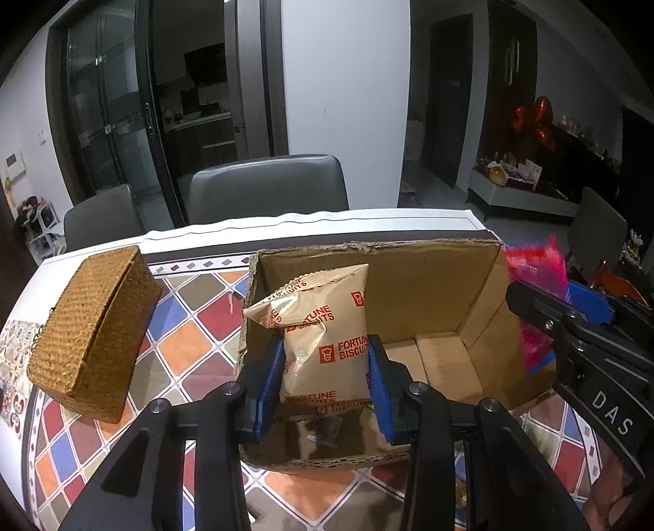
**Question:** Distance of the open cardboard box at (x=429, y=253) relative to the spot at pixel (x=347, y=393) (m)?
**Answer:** about 0.147 metres

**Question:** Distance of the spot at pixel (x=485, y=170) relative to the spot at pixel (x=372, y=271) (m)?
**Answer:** about 2.311 metres

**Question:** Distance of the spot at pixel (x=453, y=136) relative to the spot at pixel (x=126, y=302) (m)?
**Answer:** about 3.081 metres

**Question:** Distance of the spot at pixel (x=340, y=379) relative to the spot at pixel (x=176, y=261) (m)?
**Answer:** about 0.455 metres

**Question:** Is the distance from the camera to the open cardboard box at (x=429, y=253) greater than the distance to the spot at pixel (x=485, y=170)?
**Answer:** no

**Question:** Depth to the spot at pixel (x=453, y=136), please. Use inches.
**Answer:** about 88.1 inches

